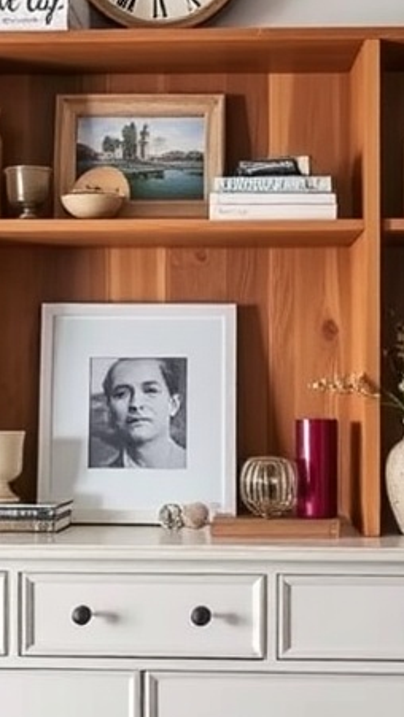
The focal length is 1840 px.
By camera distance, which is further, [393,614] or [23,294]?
[23,294]

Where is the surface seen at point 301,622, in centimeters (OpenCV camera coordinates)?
(18, 49, 338)

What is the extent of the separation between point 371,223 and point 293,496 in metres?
0.59

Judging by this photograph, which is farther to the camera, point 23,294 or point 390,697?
point 23,294

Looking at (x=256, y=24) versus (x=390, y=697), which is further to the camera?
(x=256, y=24)

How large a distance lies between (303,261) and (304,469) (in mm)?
475

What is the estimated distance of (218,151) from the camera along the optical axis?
391 cm

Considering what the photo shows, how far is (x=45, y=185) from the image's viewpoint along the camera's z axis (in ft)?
12.6

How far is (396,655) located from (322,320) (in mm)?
872

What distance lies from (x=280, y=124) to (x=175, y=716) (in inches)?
52.0

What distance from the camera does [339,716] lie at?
338 centimetres

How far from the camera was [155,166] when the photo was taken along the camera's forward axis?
12.9 ft

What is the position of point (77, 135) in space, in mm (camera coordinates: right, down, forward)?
(-267, -475, 3966)

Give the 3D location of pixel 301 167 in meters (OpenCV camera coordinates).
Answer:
(0.20, -0.38, 3.76)

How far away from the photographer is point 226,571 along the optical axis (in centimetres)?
338

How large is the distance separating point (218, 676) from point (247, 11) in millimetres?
1457

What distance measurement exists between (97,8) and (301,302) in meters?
0.75

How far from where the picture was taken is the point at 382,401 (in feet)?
12.3

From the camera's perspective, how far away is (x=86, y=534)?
11.9 ft

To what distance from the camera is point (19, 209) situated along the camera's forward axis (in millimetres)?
3857

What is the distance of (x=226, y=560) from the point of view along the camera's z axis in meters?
3.38
